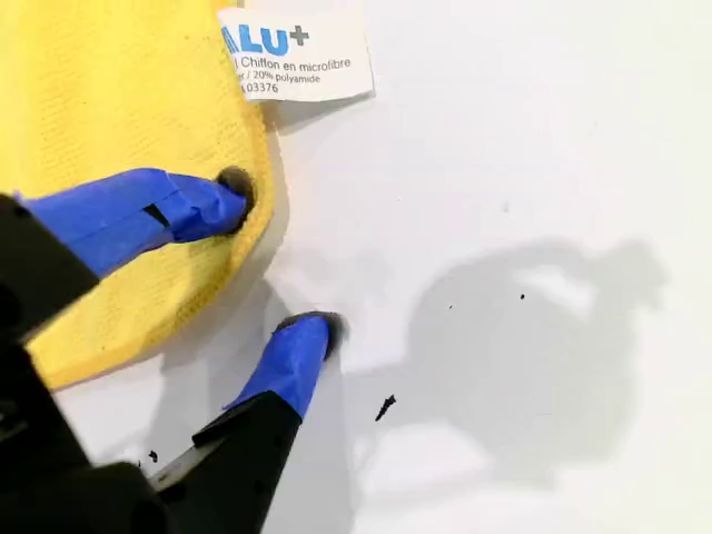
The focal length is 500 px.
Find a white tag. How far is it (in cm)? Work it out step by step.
Pixel: (295, 57)
Edge pixels: (229, 55), (369, 55)
Apparent size = 369 - 229 = 140 px
True size ≈ 4.0 cm
Distance from the camera = focal length * true size / apparent size = 500 * 4.0 / 140 = 14.3 cm
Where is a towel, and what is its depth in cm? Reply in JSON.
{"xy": [112, 100], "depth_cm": 16.5}
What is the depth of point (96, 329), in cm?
16.7
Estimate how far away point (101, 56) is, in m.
0.166
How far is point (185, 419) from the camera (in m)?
0.169
